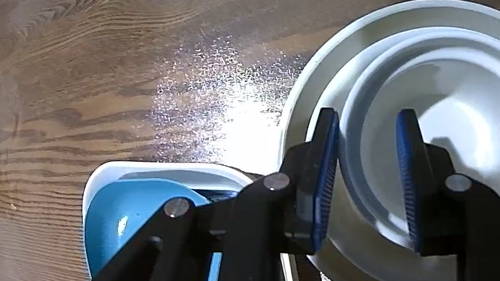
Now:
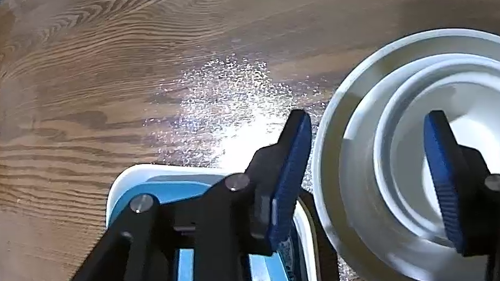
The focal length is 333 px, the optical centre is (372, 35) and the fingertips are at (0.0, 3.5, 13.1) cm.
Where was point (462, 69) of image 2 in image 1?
[444, 43]
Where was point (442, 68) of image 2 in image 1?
[420, 43]
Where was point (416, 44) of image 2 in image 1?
[392, 17]
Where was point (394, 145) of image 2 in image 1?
[367, 132]
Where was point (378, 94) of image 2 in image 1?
[348, 74]
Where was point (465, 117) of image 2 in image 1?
[450, 98]
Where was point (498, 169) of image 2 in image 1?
[483, 158]
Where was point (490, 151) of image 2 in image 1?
[480, 135]
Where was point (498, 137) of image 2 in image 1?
[488, 119]
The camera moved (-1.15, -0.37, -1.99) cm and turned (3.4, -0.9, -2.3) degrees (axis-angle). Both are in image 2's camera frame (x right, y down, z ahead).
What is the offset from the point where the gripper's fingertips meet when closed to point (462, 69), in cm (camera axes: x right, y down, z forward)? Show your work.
In image 1: (444, 43)
Lens distortion: too large to triangulate
Depth ≈ 15.6 cm
Right of the camera = (x - centre x) * depth / focal length = (462 - 372) * 15.6 / 333 = 4.2 cm
Down from the camera = (y - centre y) * depth / focal length = (69 - 35) * 15.6 / 333 = 1.6 cm
Offset = (right, down, depth) - fingertips = (4.2, 1.6, 15.6) - (0.0, 3.5, 13.1) = (4.2, -1.9, 2.5) cm
If I closed now, would that point be between the fingertips? no
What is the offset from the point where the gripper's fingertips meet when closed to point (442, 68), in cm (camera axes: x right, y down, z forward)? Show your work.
In image 1: (420, 43)
Lens distortion: small
With the camera's turn undone = (420, 43) rotated by (-3.4, 0.9, 2.3) degrees = (425, 65)
Shift in x = 425 - 442 = -17 px
Pixels from centre = 425 - 372 = 53 px
Depth = (focal length * move right - pixels from centre * move ahead) / shift = (333 * (-1.15) - 53 * (-1.99)) / (-17) = (-382.95 - (-105.47)) / (-17) = -277.48 / (-17) = 16.3 cm
Right of the camera = (x - centre x) * depth / focal length = (442 - 372) * 16.3 / 333 = 3.4 cm
Down from the camera = (y - centre y) * depth / focal length = (68 - 35) * 16.3 / 333 = 1.6 cm
Offset = (right, down, depth) - fingertips = (3.4, 1.6, 16.3) - (0.0, 3.5, 13.1) = (3.4, -1.9, 3.2) cm
If I closed now, would that point be between the fingertips? no
